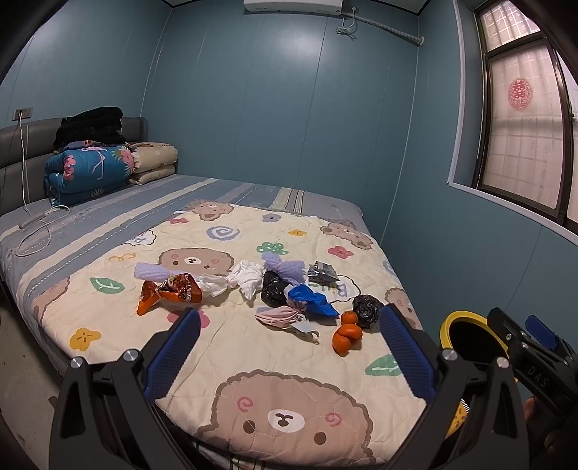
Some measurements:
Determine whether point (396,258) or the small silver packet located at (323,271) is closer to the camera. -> small silver packet located at (323,271)
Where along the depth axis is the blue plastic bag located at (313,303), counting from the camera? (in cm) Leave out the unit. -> 41.9
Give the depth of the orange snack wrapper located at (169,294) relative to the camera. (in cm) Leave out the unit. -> 36.3
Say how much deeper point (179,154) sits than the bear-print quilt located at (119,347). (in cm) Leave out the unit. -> 165.4
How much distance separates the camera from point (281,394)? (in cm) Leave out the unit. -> 25.8
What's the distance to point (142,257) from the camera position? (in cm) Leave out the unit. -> 51.0
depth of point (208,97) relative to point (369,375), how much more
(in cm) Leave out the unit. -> 134.9
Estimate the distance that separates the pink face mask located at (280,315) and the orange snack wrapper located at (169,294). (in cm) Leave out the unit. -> 21.6
